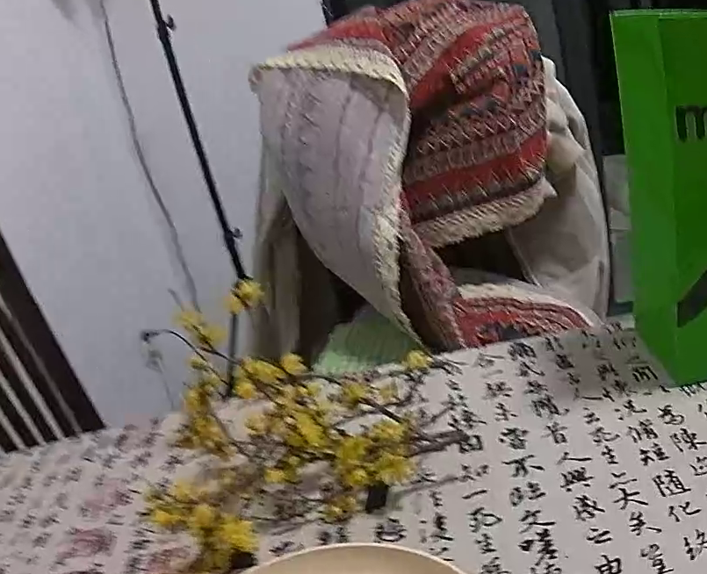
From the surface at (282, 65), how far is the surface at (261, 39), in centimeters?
68.4 cm.
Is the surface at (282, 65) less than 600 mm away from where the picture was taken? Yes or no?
No.
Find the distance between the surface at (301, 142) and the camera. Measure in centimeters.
98.3 cm.
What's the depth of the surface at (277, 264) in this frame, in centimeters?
118.4 cm.
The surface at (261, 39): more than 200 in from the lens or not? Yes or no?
No.
